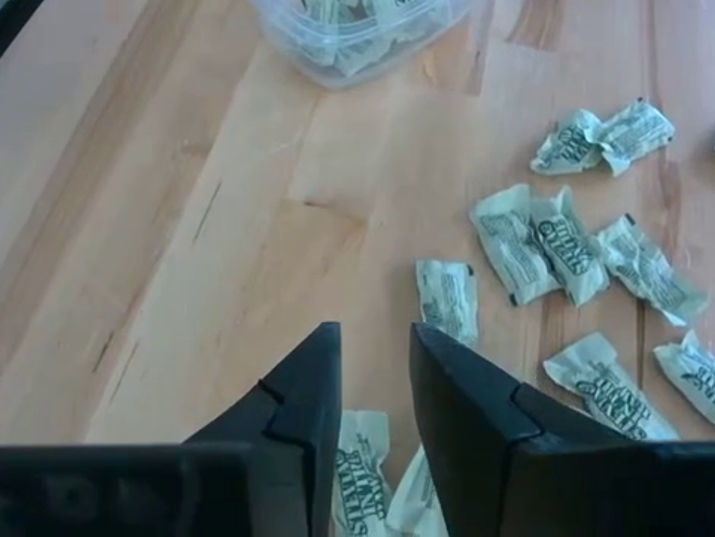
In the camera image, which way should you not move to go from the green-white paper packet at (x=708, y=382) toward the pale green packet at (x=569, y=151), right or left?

Right

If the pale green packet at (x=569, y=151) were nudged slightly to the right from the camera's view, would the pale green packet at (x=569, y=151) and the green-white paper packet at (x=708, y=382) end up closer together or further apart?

Closer together

